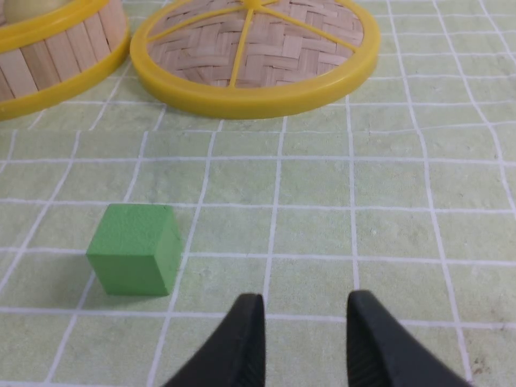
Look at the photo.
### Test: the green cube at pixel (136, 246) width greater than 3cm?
yes

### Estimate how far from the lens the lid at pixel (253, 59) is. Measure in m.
~0.387m

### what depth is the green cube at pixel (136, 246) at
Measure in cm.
~23.8cm

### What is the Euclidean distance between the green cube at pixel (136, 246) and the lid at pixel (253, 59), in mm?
~207mm

